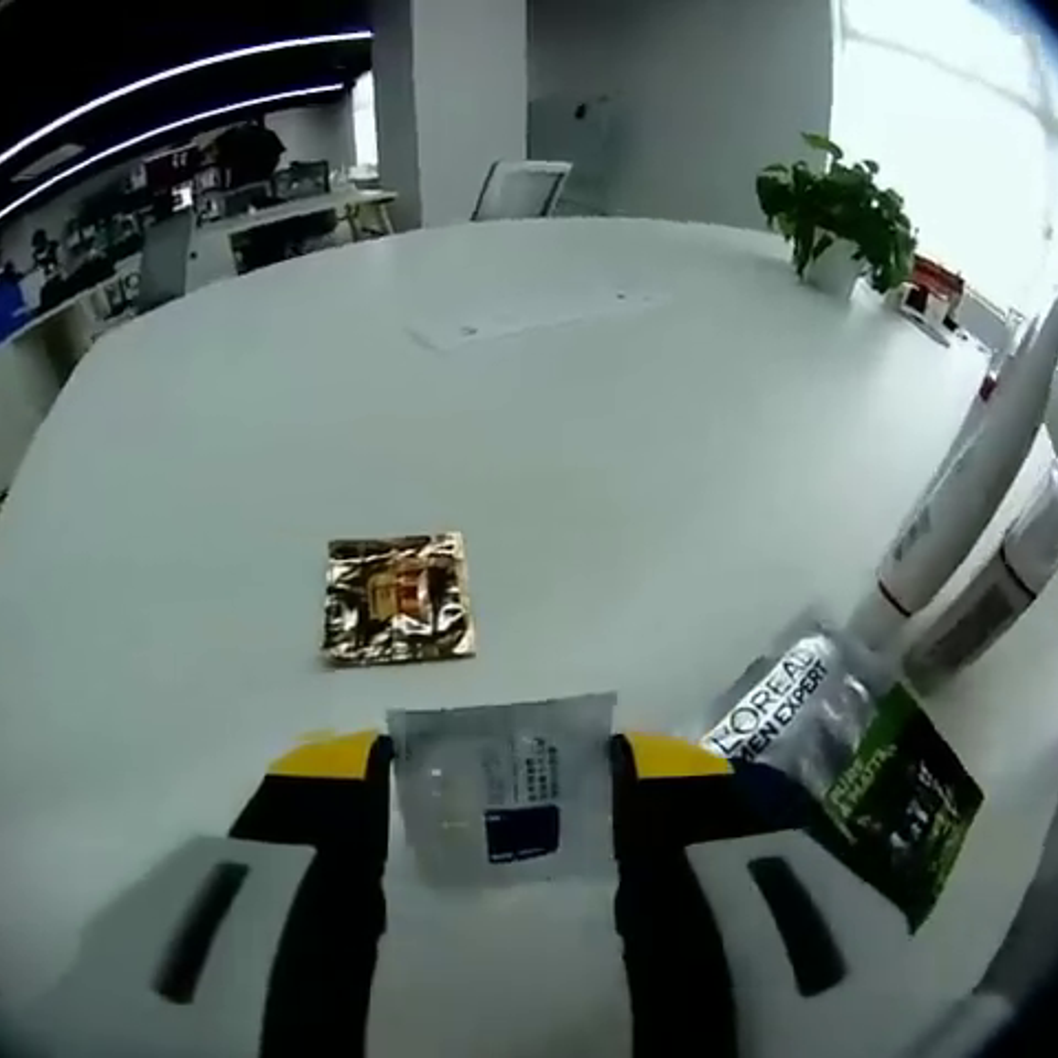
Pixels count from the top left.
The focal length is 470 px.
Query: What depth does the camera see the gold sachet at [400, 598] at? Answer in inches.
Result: 7.7 in
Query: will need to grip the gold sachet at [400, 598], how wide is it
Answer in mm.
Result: 63 mm
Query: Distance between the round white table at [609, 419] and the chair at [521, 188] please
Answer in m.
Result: 1.024 m
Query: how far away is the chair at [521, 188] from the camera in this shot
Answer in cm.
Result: 94.6 cm
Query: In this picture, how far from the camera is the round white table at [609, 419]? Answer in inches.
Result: 11.3 in
